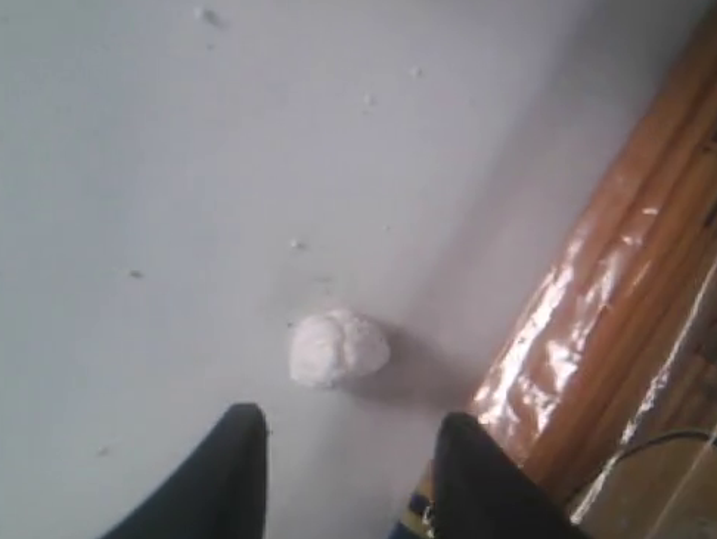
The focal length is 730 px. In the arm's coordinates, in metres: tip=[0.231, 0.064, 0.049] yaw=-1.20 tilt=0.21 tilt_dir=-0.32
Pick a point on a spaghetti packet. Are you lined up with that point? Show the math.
Spaghetti packet: pixel (682, 304)
Spot straight below the gripper: (334, 401)
Error right in the picture ≈ 0.064 m
Error up in the picture ≈ 0.027 m
Picture right, in the arm's axes = (cos(yaw), sin(yaw)) = (cos(-1.20), sin(-1.20)) = (0.362, -0.932)
Picture up, in the arm's axes = (-sin(yaw), cos(yaw)) = (0.932, 0.362)
Move = error right × picture right + error up × picture up = 0.064 × (0.362, -0.932) + 0.027 × (0.932, 0.362) = (0.048, -0.050) m
New position = tip + move = (0.231, 0.064) + (0.048, -0.050) = (0.279, 0.014) m
Length of the move = √(0.048² + (-0.050)²) = 0.069 m
Lined up (within 0.02 m)? 0.069 ≥ 0.02, so no
